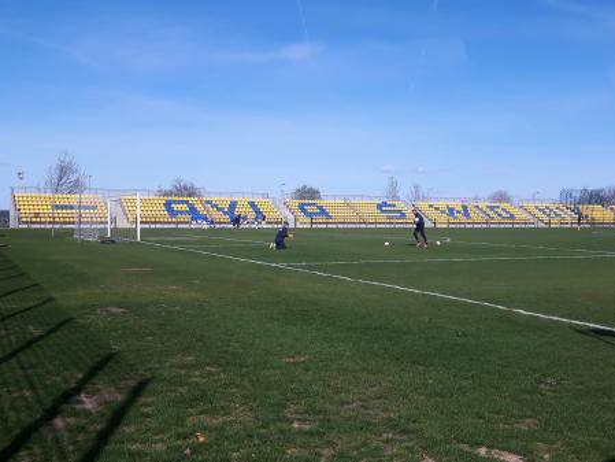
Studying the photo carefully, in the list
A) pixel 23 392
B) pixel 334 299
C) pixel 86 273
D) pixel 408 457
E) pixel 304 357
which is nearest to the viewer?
pixel 408 457

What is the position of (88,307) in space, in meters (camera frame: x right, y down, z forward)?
(-3.83, 1.34, 11.28)

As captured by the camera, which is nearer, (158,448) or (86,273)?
(158,448)

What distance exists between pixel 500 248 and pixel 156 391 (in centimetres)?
2705

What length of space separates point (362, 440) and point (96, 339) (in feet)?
16.0

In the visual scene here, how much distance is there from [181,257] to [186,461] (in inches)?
797

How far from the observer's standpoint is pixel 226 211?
74760 mm

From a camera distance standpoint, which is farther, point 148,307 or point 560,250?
point 560,250

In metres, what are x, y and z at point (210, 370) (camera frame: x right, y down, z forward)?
(-1.04, 1.49, 6.88)

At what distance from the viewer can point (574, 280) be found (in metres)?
16.8

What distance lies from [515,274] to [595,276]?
2.18 metres

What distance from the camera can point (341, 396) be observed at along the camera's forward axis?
19.6 ft

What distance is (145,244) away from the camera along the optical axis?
32624mm

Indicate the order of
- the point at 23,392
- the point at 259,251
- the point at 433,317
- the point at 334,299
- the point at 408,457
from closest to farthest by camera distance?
the point at 408,457, the point at 23,392, the point at 433,317, the point at 334,299, the point at 259,251

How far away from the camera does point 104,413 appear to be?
541cm

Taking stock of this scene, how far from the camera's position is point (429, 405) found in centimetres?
572

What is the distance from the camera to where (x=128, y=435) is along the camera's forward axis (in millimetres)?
4889

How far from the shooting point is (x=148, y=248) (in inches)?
1149

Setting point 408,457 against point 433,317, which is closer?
point 408,457

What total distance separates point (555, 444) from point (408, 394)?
1565 mm

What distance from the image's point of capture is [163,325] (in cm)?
959

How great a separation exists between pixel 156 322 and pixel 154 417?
183 inches

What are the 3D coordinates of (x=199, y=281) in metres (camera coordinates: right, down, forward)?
(-2.64, 1.24, 15.76)
